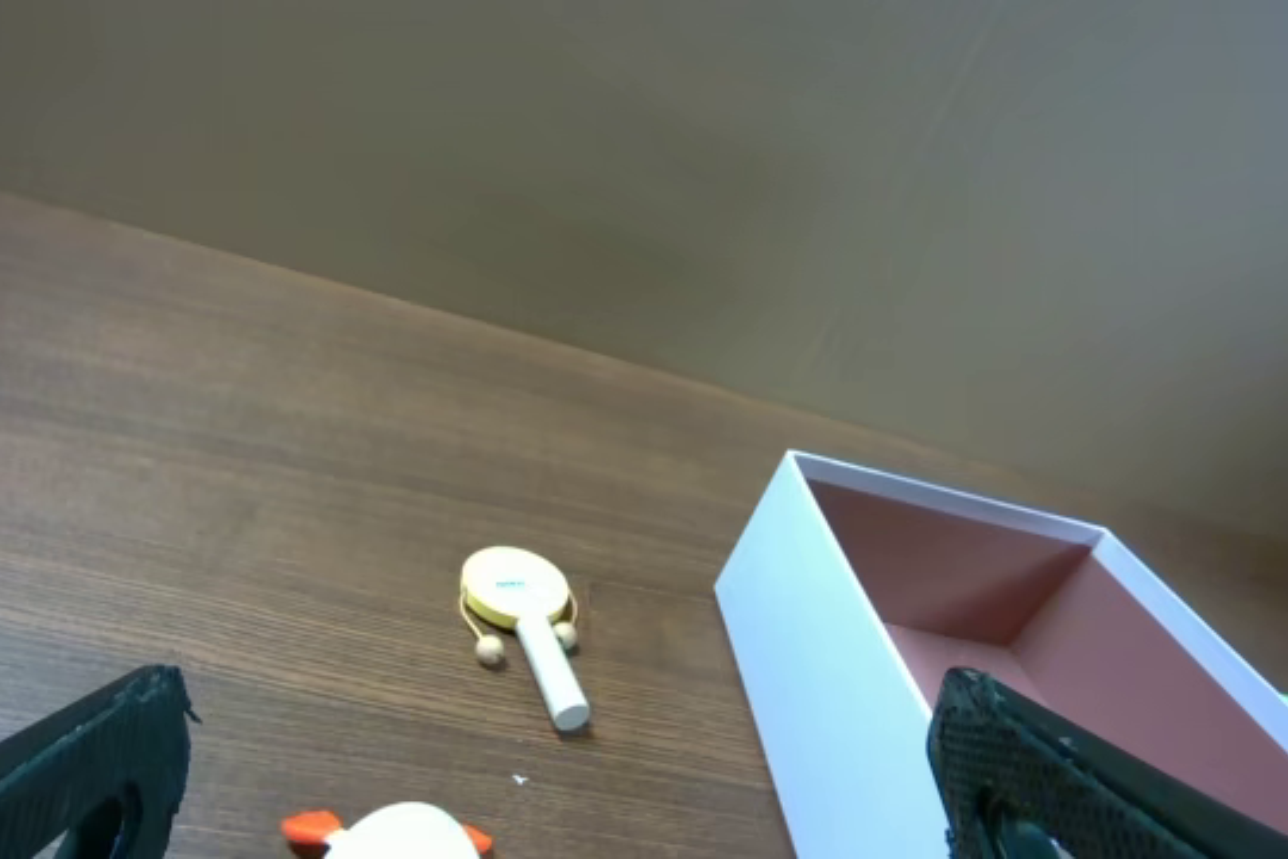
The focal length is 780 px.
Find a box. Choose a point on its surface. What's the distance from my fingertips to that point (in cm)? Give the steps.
Where the fingertips would meet: at (559, 705), depth: about 9.5 cm
Box: at (893, 581), depth: about 40.5 cm
Ahead = object depth - fingertip depth = 40.5 - 9.5 = 31.0 cm
Right of the fingertips: about 17.2 cm
Down from the fingertips: about 4.5 cm
Distance = sqrt(ahead^2 + right^2 + down^2) = sqrt(31.0^2 + 17.2^2 + 4.5^2) = 35.7 cm
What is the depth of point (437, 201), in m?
0.558
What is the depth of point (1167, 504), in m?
0.708
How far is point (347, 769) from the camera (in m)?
0.263
